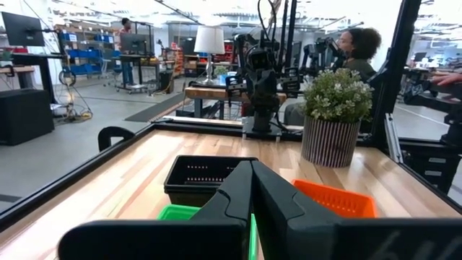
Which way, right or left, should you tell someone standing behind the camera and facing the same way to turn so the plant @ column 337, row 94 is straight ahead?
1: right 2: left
1
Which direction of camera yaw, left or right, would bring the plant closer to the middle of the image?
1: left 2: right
2
